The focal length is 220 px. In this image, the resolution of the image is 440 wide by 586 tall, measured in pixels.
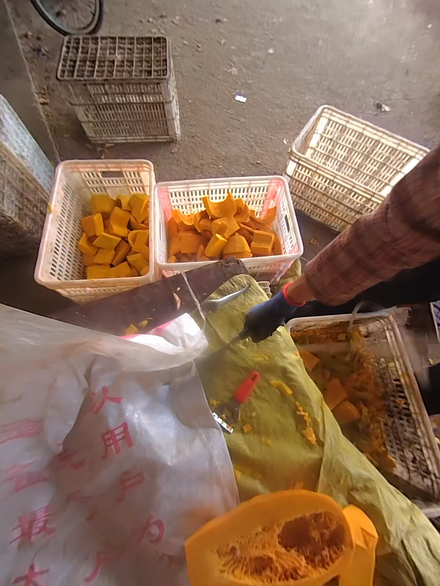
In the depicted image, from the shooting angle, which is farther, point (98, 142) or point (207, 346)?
point (98, 142)

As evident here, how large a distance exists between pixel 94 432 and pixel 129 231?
0.798 metres

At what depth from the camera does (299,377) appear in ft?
1.960

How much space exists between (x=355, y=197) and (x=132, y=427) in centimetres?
113.7

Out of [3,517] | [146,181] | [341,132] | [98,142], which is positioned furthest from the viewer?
[98,142]

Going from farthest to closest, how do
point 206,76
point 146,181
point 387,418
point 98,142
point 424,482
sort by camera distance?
1. point 206,76
2. point 98,142
3. point 146,181
4. point 387,418
5. point 424,482

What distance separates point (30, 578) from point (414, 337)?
1167mm

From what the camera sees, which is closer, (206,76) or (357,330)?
(357,330)

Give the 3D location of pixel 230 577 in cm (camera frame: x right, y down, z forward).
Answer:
(1.9, 52.5, 41.4)

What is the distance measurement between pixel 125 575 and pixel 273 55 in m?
2.607

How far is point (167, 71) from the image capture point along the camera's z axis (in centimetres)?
106.2

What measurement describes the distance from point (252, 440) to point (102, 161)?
1095mm

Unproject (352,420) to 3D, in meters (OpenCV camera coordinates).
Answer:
(0.453, 0.436, 0.769)

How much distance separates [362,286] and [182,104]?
170.4 cm

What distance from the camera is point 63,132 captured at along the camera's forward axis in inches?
52.06

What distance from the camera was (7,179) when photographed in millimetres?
825

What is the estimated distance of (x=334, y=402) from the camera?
799 mm

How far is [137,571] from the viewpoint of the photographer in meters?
0.466

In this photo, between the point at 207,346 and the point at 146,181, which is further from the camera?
the point at 146,181

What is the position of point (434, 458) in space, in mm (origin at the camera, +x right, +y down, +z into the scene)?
(588, 453, 616)

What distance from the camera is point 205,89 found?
1.525m

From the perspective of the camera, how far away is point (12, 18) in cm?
160.1

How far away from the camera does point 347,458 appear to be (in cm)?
54.7
